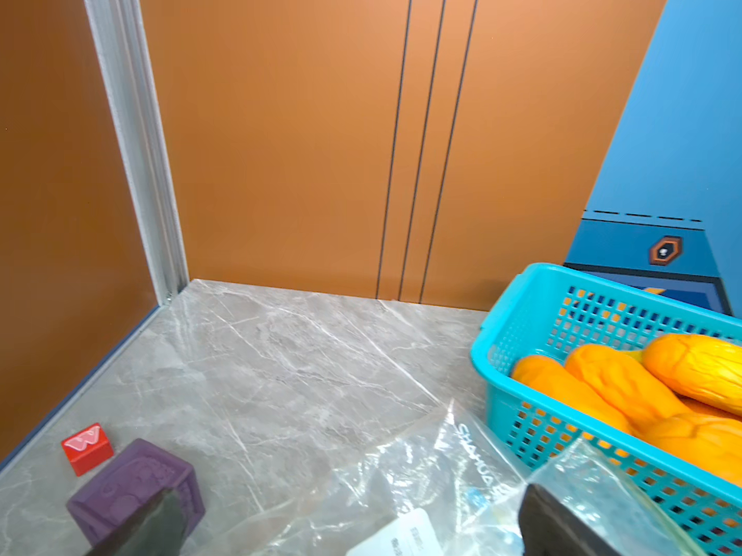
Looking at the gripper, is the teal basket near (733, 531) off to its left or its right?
Right for the teal basket near (733, 531).

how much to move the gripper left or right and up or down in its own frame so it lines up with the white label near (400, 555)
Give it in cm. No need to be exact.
It's 3 centimetres to the right and 18 centimetres down.

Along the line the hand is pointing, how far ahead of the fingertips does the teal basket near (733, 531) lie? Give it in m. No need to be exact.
Around 0.07 metres forward.

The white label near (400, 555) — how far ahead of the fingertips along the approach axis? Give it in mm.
Roughly 87 millimetres ahead of the tips.

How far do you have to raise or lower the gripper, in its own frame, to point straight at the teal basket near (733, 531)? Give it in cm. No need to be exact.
Shift 13 centimetres down.

